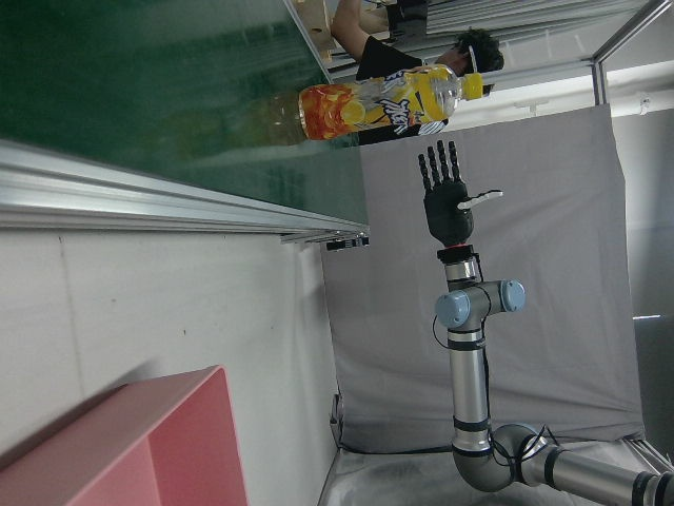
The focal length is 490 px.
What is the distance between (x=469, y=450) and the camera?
1094 millimetres

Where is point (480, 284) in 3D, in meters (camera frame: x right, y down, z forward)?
(0.336, 0.073, 1.153)

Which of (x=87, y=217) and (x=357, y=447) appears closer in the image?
(x=87, y=217)

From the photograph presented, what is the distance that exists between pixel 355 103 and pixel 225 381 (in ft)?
1.185

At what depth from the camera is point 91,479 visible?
0.314 meters

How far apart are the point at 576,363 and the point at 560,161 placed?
2.046 feet

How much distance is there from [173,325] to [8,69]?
511 millimetres

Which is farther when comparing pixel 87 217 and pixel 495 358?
pixel 495 358

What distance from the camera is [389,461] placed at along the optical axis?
1462 millimetres

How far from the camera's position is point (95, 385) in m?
0.473

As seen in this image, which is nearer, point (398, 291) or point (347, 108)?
point (347, 108)

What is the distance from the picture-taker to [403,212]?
61.56 inches

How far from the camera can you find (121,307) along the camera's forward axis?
529 mm

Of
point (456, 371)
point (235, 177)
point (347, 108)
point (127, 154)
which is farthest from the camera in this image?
point (456, 371)

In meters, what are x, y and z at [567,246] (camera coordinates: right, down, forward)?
(0.701, -0.021, 1.493)

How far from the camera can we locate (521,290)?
113.5cm

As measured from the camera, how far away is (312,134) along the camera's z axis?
639mm

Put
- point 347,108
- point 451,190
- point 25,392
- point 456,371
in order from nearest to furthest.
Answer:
point 25,392 → point 347,108 → point 456,371 → point 451,190

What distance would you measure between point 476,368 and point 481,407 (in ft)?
0.303

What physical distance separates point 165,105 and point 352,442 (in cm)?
149.3

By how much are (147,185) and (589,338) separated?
61.51 inches

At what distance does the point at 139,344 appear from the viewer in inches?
21.82

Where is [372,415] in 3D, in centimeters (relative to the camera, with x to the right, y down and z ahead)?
(11.1, 54.4, 162.6)
